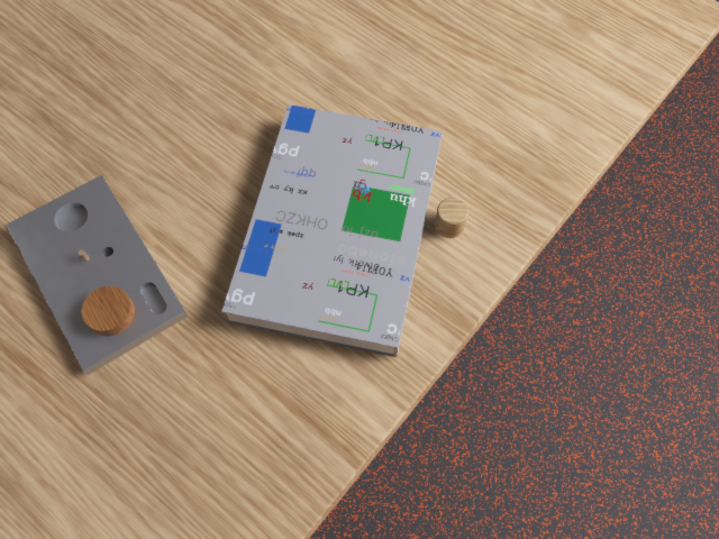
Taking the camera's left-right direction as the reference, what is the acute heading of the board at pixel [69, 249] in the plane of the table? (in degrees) 56 deg
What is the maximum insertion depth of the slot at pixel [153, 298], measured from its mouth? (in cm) 0.7 centimetres
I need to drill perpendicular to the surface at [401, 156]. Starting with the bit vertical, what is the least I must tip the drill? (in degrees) 0 deg
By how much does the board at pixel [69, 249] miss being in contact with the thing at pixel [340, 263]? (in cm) 3.4 centimetres
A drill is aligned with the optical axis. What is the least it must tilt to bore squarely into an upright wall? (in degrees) 65 deg
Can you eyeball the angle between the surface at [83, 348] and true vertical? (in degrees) 90 deg
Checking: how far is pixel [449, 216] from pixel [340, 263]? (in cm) 10.3 centimetres
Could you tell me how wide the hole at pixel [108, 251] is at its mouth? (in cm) 0.9 centimetres
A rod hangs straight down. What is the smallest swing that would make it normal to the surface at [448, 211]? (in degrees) 0 deg
